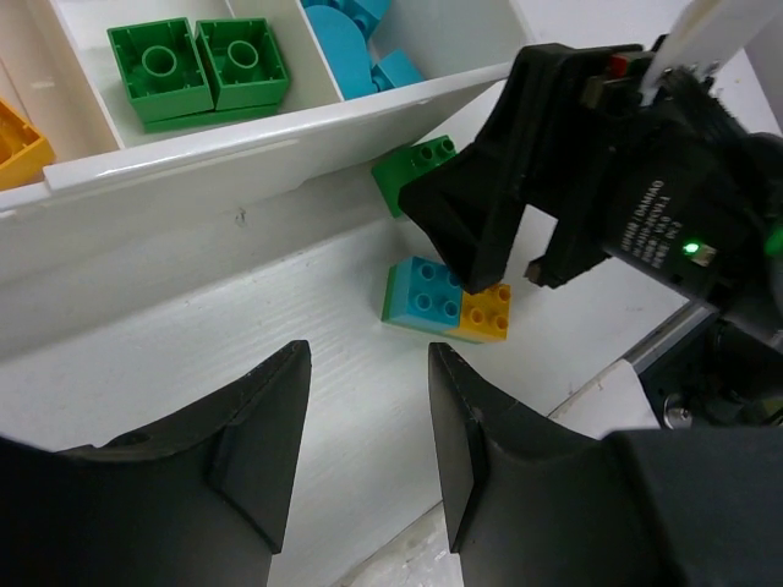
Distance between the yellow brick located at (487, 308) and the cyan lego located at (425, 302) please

It's about 3.8 centimetres.

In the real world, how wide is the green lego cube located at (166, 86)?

Just about 3.2 centimetres.

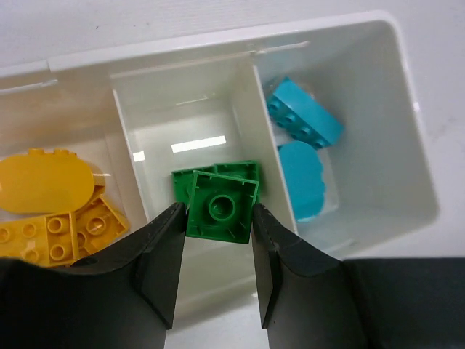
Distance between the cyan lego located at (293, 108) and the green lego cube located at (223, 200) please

It's about 11.2 centimetres.

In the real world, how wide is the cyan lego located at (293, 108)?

Just about 3.4 centimetres.

